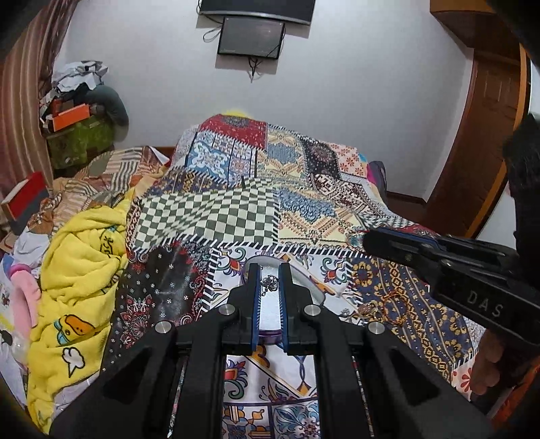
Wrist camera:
At which pixel can you see a patchwork bedspread, and how far away, in centimeters?

(209, 216), 30 cm

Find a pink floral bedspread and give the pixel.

I'd need a view that shows the pink floral bedspread, and this one doesn't.

how far away is pixel (389, 309) from the camera in this shot

Close to 25 cm.

Which is nearer to us in this shot, pixel (212, 313) or pixel (311, 120)?

Pixel (212, 313), by the look of it.

